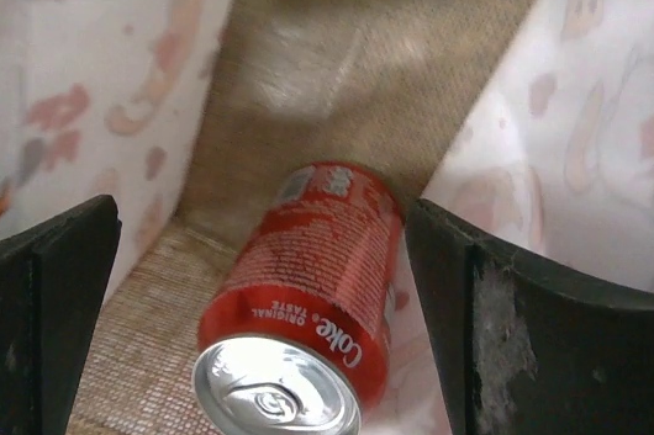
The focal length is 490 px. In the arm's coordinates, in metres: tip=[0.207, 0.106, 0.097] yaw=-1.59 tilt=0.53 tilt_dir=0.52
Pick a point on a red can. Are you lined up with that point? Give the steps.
Red can: pixel (309, 286)
Going straight down, the gripper lands at: (328, 109)
Offset right in the picture ≈ 0.014 m (as if seen from straight overhead; perspective puts the point's pixel left of the landing spot)
Offset up in the picture ≈ -0.024 m
Picture right, in the arm's axes = (cos(yaw), sin(yaw)) = (cos(-1.59), sin(-1.59)) = (-0.019, -1.000)
Picture up, in the arm's axes = (-sin(yaw), cos(yaw)) = (1.000, -0.019)
Move = offset right × picture right + offset up × picture up = 0.014 × (-0.019, -1.000) + (-0.024) × (1.000, -0.019) = (-0.024, -0.014) m
Target = tip + move = (0.207, 0.106) + (-0.024, -0.014) = (0.183, 0.092) m
Distance to move = √((-0.024)² + (-0.014)²) = 0.028 m
Lined up (within 0.02 m)? 0.028 ≥ 0.02, so no
